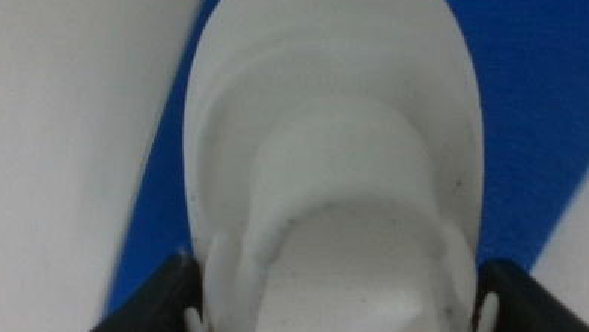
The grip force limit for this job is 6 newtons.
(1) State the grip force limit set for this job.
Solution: The grip force limit is 6 newtons.
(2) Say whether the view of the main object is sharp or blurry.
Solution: blurry
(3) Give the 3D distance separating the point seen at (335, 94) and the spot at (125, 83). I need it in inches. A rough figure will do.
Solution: 2 inches
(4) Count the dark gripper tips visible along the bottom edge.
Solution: two
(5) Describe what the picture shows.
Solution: A blurry close-up shows a smooth, rounded white object in front of a blue area with pale areas on either side, and dark gripper tips at the bottom.
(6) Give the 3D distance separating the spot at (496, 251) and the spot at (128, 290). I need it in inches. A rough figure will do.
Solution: 4 inches
